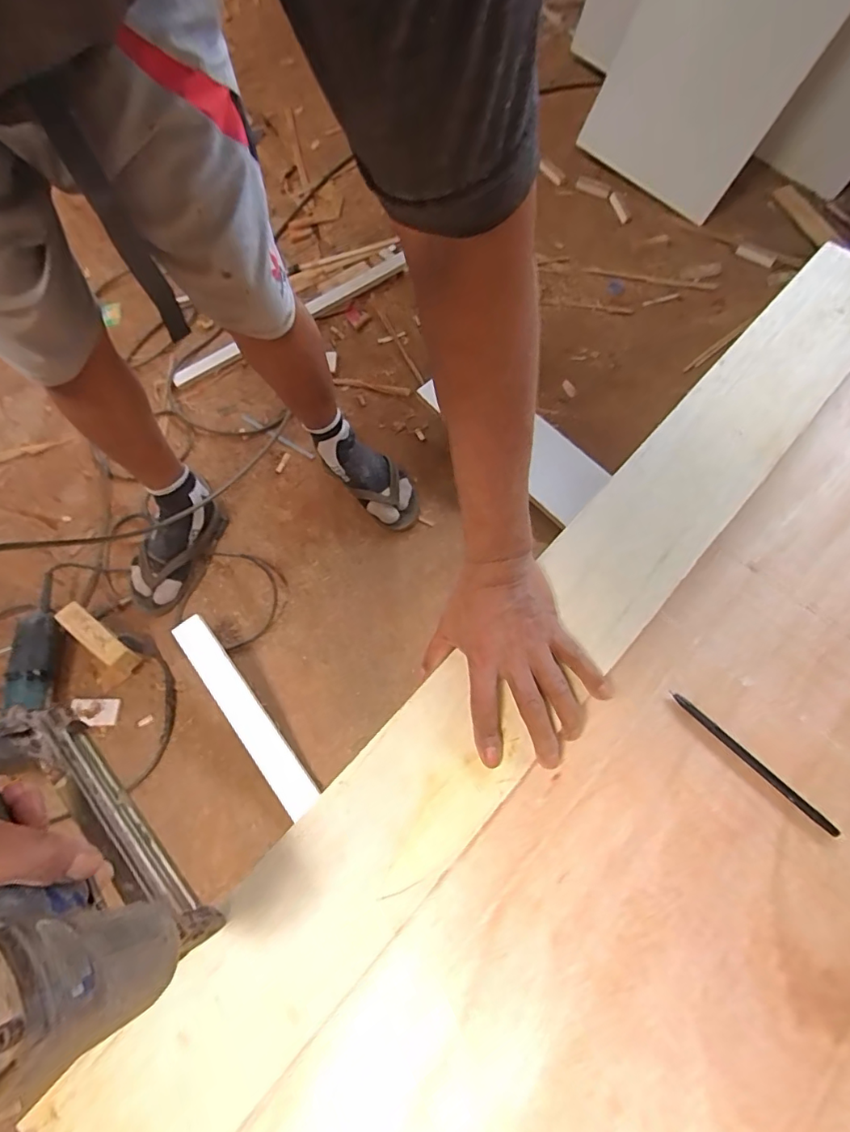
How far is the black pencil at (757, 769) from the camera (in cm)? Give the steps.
Edges: (672, 693), (840, 836)
Real size across the line of sight ≈ 16.2 cm
Size in the image = √((840 - 672)² + (836 - 693)²) = 221 px
Focal length ≈ 500 px
Distance from the camera = focal length · real size / size in the image = 500 · 16.2 / 221 = 36.7 cm
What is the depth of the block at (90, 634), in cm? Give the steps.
Edges: (62, 607), (119, 660)
Real size across the line of sight ≈ 12.5 cm
Size in the image = √((119 - 62)² + (660 - 607)²) = 78 px
Distance from the camera = focal length · real size / size in the image = 500 · 12.5 / 78 = 80.1 cm
